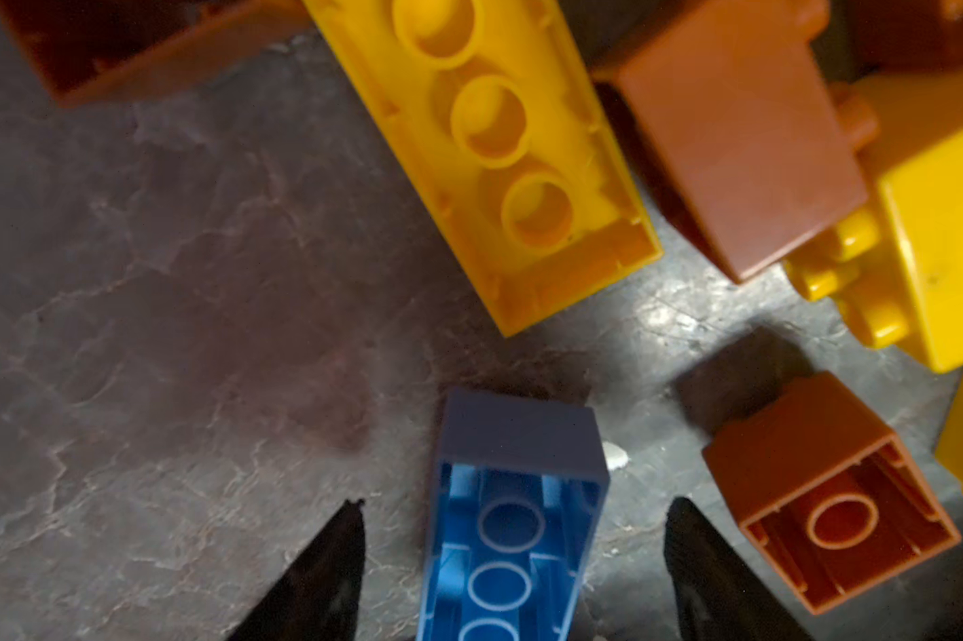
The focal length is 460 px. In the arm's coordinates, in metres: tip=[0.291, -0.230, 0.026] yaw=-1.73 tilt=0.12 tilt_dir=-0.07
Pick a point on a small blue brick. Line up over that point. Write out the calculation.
Small blue brick: at (515, 564)
Spot straight below the gripper: (512, 530)
Error right in the picture ~ 0.001 m
Error up in the picture ~ -0.005 m
Picture right, in the arm's axes = (cos(yaw), sin(yaw)) = (cos(-1.73), sin(-1.73)) = (-0.159, -0.987)
Picture up, in the arm's axes = (-sin(yaw), cos(yaw)) = (0.987, -0.159)
Move = error right * picture right + error up * picture up = 0.001 * (-0.159, -0.987) + (-0.005) * (0.987, -0.159) = (-0.005, 0.000) m
New position = tip + move = (0.291, -0.230) + (-0.005, 0.000) = (0.286, -0.230) m
Length of the move = sqrt((-0.005)**2 + 0.000**2) = 0.005 m
Lined up before moving (within 0.02 m)? 0.005 < 0.02, so yes
